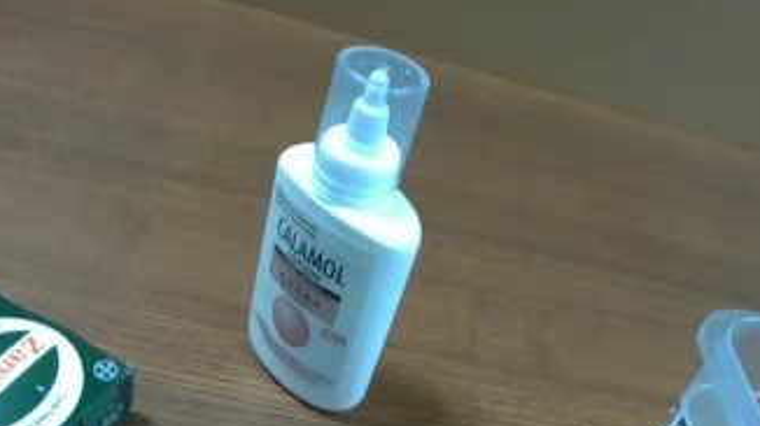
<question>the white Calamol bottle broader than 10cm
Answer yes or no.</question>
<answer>No.</answer>
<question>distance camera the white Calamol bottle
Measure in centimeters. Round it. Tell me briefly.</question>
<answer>Somewhere near 25cm.</answer>
